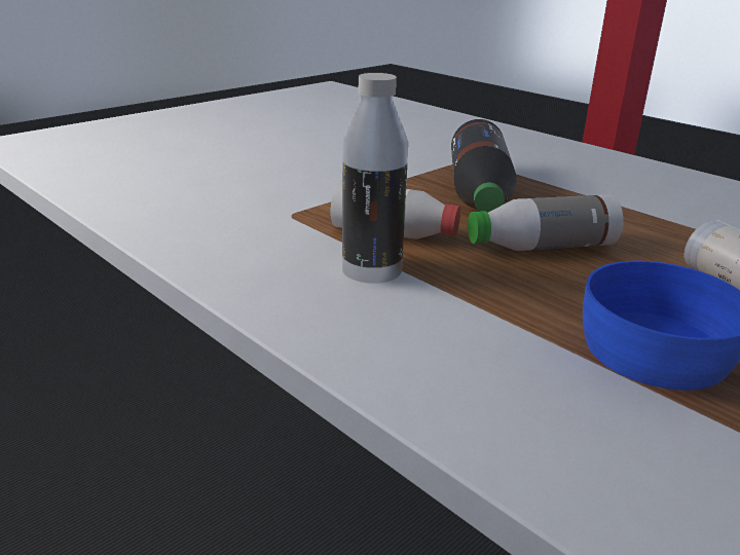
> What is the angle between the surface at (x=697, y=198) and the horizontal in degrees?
0
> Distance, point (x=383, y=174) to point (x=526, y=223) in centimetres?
15.9
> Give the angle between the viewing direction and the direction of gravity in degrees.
62
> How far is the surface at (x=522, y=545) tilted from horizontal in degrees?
90
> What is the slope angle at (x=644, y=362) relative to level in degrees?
80
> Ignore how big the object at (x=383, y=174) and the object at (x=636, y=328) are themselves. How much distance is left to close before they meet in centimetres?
16.1
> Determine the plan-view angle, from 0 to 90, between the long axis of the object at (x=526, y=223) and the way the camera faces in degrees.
78
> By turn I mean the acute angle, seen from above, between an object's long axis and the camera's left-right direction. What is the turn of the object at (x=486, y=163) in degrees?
85
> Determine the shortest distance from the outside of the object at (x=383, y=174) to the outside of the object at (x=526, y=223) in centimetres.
7.5
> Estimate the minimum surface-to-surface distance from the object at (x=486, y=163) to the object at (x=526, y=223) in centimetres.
1.6
